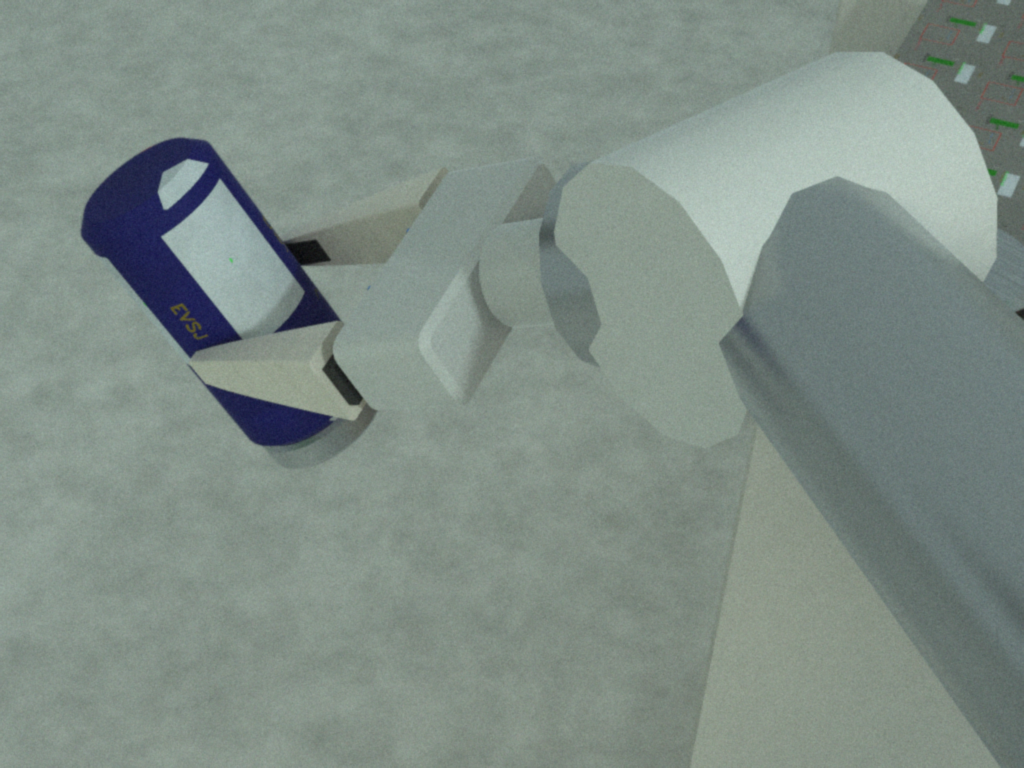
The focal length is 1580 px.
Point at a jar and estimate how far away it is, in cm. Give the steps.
Pixel: (213, 280)
Opposite edges: (175, 350), (296, 260)
Apparent size = √((296 - 175)² + (350 - 260)²) = 151 px
Physical size ≈ 6.5 cm
Distance = focal length × physical size / apparent size = 1580 × 6.5 / 151 = 68.0 cm
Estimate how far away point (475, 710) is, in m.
1.779
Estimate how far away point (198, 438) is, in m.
2.111
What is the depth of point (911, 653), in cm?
70.3
